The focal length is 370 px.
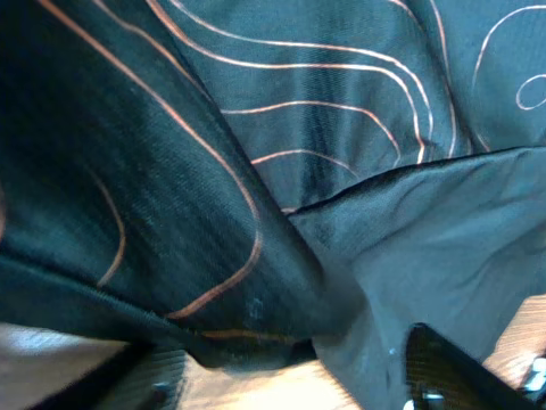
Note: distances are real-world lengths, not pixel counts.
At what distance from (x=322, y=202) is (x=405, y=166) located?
0.036 m

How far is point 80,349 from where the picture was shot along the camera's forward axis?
0.085 m

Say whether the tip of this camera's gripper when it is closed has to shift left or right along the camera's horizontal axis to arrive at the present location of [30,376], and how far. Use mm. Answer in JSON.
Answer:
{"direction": "left", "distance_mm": 56}

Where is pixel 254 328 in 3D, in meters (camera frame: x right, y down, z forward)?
(-0.006, 0.038, 0.116)

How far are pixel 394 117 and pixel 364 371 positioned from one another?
0.341 feet

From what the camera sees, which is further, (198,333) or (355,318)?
(355,318)

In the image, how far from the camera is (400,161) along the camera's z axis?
131 millimetres

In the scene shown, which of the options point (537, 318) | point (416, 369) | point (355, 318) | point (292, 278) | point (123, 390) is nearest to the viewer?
point (123, 390)

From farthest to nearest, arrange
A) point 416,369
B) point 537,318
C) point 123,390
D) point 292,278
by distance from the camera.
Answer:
point 537,318
point 292,278
point 416,369
point 123,390

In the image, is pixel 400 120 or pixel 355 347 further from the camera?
pixel 355 347

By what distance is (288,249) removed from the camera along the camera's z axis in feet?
0.363

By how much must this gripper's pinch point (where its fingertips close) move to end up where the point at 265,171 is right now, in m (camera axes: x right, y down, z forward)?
(-0.008, -0.044, 0.015)

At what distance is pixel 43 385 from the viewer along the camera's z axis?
8.2cm

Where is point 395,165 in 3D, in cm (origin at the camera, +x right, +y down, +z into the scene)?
(4.4, -1.4, 13.1)

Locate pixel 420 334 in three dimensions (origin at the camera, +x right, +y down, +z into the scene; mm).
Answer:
(36, 32, 88)

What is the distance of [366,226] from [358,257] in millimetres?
14

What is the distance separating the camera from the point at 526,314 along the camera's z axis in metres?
0.301

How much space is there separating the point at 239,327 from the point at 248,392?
0.028 m

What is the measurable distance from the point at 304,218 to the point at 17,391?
0.081 meters

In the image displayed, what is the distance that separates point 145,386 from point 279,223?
0.052 meters

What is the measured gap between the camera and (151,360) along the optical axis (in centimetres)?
8.2

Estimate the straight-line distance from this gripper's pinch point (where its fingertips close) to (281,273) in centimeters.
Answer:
2.1

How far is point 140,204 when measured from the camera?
88mm

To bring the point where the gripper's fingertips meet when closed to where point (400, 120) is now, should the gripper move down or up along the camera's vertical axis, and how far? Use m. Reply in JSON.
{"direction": "up", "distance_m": 0.063}

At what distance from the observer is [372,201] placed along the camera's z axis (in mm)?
125

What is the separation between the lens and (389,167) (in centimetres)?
13.0
